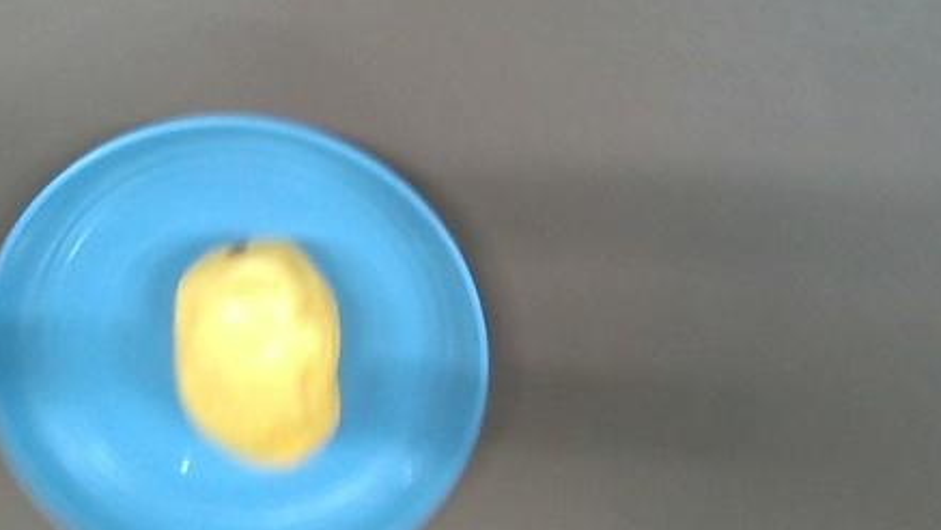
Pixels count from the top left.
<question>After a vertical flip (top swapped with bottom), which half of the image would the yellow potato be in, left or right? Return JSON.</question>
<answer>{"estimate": "left"}</answer>
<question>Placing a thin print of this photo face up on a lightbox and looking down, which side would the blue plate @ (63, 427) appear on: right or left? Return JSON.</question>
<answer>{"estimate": "left"}</answer>
